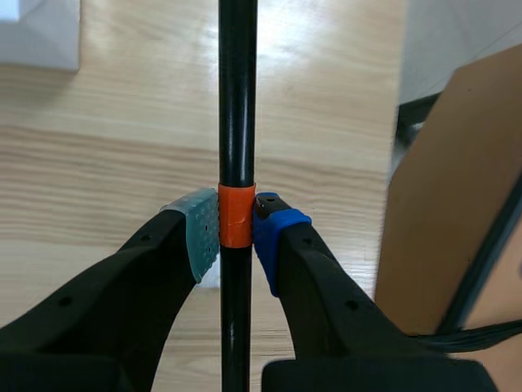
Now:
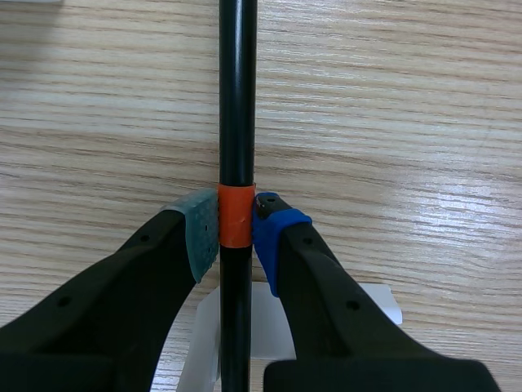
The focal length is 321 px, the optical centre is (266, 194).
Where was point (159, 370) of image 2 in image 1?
hidden
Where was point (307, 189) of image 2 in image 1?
[197, 169]
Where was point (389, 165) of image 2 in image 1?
hidden
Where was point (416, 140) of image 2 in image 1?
hidden
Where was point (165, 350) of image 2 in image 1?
hidden
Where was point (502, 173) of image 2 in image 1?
[295, 163]
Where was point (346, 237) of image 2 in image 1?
hidden
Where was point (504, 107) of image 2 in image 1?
[290, 130]
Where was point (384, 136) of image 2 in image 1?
hidden
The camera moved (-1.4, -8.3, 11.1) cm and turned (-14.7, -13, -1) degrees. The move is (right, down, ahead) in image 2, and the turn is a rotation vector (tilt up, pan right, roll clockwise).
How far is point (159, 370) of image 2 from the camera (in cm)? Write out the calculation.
Same point in image 1: hidden, so can't triangulate
Depth: about 16.6 cm
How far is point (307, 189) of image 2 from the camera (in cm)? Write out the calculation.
Same point in image 1: (197, 169)
Lens distortion: small
Without the rotation = (197, 169) rotated by (14.7, 13, 1) degrees = (271, 83)
Shift in y = 83 - 189 = -106 px
Pixels from centre = 83 - 194 = -111 px
Depth = (focal length * move down - pixels from centre * move ahead) / shift = (321 * (-8.3) - (-111) * 11.1) / (-106) = (-2664.3 - (-1232.1)) / (-106) = -1432.2 / (-106) = 13.5 cm
